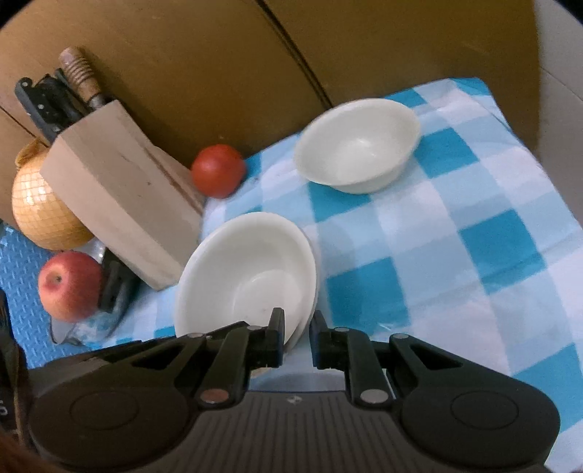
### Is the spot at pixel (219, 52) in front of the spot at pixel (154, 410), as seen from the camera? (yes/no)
No.

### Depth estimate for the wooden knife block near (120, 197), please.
The distance from the camera to the wooden knife block near (120, 197) is 22.5 centimeters.

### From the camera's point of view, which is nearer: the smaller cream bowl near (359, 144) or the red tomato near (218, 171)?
Looking at the smaller cream bowl near (359, 144) and the red tomato near (218, 171), what sits nearer the lens is the smaller cream bowl.

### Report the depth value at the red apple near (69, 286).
The estimated depth of the red apple near (69, 286) from the camera is 20.3 centimeters.

